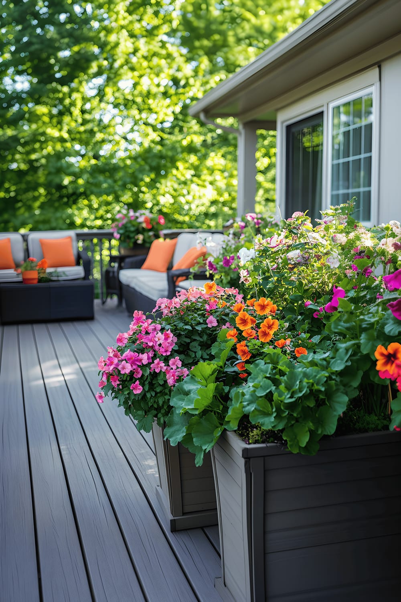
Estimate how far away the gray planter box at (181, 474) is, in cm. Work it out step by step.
Edges: (161, 427), (172, 531)
Physical size ≈ 38.5 cm
Apparent size = √((172 − 161)² + (531 − 427)²) = 105 px
Focal length ≈ 570 px
Distance = focal length × physical size / apparent size = 570 × 38.5 / 105 = 209.0 cm
